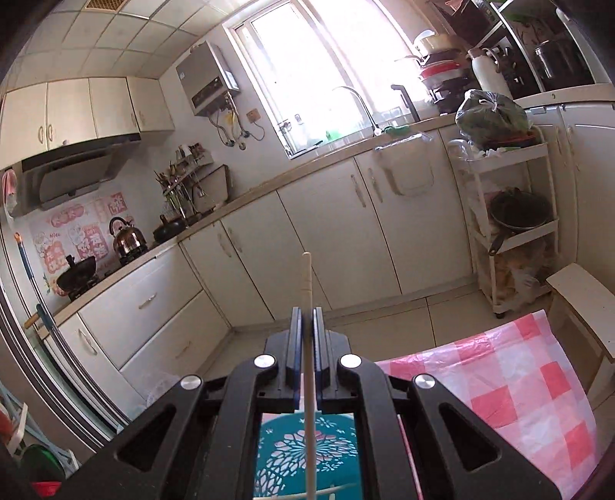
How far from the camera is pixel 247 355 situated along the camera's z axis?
1255 millimetres

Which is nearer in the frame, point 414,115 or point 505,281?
point 505,281

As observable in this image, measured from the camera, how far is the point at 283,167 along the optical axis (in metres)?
1.510

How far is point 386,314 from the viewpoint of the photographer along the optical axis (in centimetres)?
109.8

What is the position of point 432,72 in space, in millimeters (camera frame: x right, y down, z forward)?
(614, -904, 764)

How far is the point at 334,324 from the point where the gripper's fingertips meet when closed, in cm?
113.0

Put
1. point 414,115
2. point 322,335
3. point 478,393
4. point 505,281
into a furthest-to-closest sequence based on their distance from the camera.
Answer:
point 414,115 → point 505,281 → point 478,393 → point 322,335

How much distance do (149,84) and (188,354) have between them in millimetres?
2205

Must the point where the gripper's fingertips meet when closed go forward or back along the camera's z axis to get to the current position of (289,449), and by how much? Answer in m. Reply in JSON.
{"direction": "forward", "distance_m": 0.026}

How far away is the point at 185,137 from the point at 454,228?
77.62 inches

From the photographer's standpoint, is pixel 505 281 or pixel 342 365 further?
pixel 505 281

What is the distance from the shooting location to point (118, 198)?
1404 millimetres

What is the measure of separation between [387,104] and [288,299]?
1350 mm

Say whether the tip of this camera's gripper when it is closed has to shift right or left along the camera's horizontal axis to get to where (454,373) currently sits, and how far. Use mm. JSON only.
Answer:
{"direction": "right", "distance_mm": 212}

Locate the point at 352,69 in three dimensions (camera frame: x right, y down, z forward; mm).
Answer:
(292, -1224, 1160)

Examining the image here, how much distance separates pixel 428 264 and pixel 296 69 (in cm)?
148.6

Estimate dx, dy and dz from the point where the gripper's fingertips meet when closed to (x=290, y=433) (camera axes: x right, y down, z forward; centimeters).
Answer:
(-1.5, 11.1, 3.0)

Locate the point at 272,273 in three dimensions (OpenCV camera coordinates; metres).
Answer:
(-0.182, 0.080, 1.219)

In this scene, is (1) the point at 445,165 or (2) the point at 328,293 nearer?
(1) the point at 445,165

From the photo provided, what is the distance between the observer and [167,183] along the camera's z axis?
1654 millimetres

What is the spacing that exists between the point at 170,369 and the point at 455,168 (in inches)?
63.68

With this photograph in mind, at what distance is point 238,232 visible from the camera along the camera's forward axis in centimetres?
116.9

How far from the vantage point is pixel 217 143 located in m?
1.534

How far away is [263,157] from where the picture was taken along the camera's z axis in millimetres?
1509

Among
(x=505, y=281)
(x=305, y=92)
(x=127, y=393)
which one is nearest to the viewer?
(x=505, y=281)

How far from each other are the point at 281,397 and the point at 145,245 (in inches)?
63.09

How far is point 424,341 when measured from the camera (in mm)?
834
